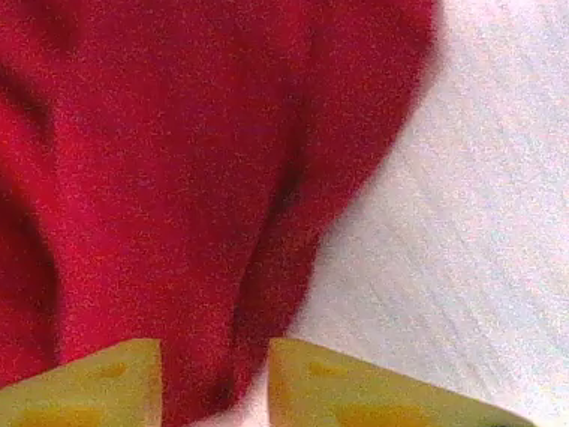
Where does the cloth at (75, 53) sit laterally compared with the fingertips? Use centimetres. No need to be exact.
4 to the left
Would the jaws have to travel up or down in the wrist-cam image to be aimed directly at the cloth?
up
Estimate how much forward motion is left before the fingertips come level with the cloth. Use centimetres. No need to be exact.
10
